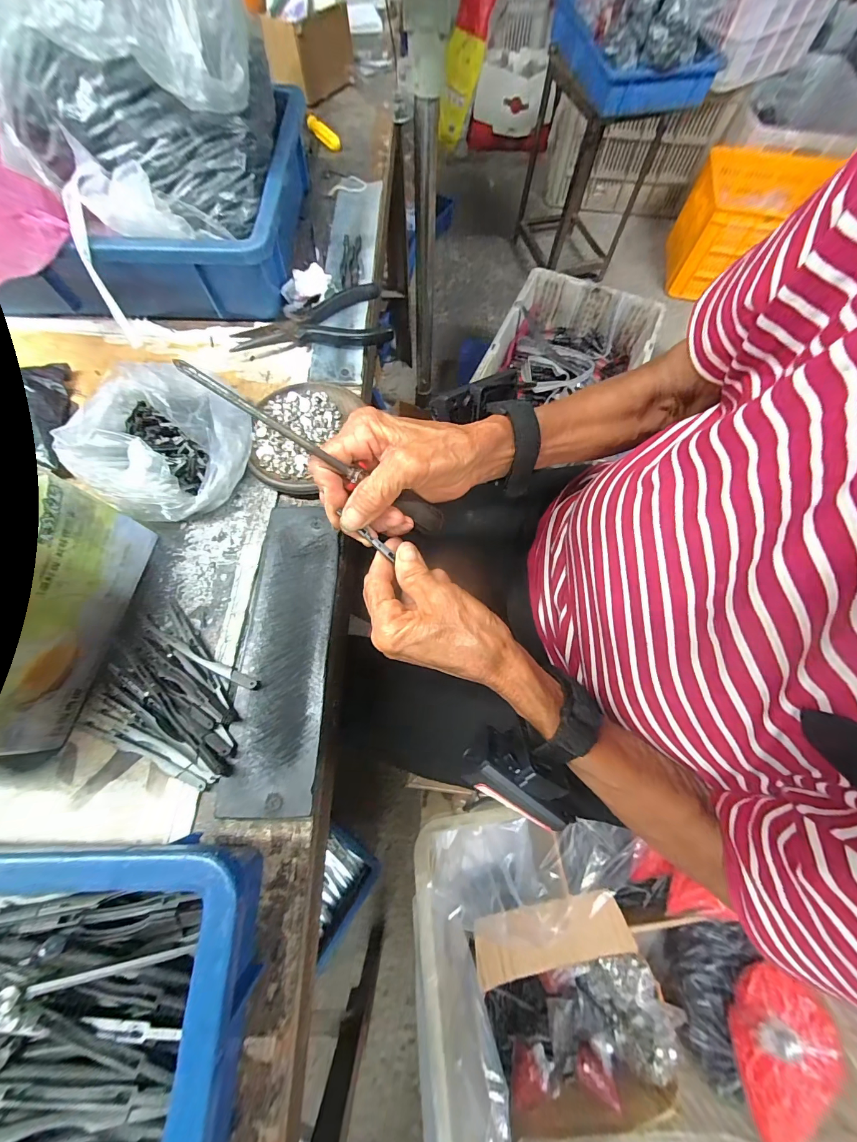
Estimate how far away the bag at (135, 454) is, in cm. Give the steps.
Endpoints: (87, 400), (231, 497)
Physical size ≈ 13.8 cm
Size in the image = sqrt((231 - 87)^2 + (497 - 400)^2) = 174 px
Focal length ≈ 380 px
Depth = focal length * physical size / size in the image = 380 * 13.8 / 174 = 30.1 cm
